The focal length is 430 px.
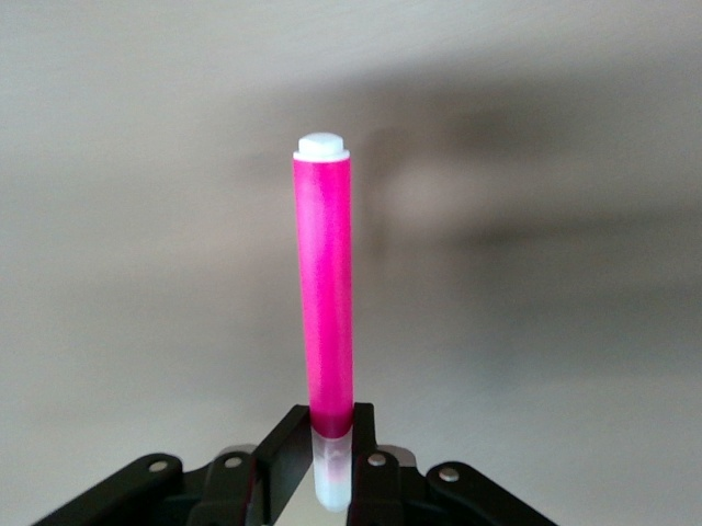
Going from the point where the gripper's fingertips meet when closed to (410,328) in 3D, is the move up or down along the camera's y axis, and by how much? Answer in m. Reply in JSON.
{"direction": "up", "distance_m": 0.037}

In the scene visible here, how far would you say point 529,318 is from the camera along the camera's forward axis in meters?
0.166

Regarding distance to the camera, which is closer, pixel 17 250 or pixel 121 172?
pixel 121 172

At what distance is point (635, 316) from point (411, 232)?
0.091 m

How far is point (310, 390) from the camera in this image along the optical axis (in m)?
0.143

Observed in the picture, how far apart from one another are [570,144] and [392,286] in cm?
7.9

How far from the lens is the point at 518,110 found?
0.131 m

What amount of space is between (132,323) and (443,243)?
147mm

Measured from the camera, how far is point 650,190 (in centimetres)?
13.6

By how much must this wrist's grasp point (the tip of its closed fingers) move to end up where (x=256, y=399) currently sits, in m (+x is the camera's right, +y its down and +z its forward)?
(-0.039, 0.003, 0.047)

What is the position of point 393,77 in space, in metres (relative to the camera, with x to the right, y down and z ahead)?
(0.012, -0.059, 0.130)

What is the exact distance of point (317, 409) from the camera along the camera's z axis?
14.3 cm

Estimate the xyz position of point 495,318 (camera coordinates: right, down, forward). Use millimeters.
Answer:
(56, 20, 169)

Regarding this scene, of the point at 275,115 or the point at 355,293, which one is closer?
the point at 275,115

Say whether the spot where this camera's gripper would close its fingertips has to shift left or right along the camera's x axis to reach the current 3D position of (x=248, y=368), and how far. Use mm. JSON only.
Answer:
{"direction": "left", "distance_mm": 40}

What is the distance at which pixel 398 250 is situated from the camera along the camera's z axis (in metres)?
0.161

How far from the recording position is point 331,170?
110 mm

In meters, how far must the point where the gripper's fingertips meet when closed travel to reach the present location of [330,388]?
0.035

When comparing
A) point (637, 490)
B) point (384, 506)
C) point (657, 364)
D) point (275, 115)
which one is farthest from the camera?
point (637, 490)

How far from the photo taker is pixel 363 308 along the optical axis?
0.176 meters

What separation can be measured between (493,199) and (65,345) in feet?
0.702

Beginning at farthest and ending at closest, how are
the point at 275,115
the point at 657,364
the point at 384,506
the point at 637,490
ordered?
1. the point at 637,490
2. the point at 657,364
3. the point at 275,115
4. the point at 384,506

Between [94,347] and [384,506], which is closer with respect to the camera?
[384,506]

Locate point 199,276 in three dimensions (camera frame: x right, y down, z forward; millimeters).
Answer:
(-65, 4, 179)

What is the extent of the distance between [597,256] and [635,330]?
3.7 centimetres

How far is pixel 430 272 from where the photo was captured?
163 mm

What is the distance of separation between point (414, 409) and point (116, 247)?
5.88 inches
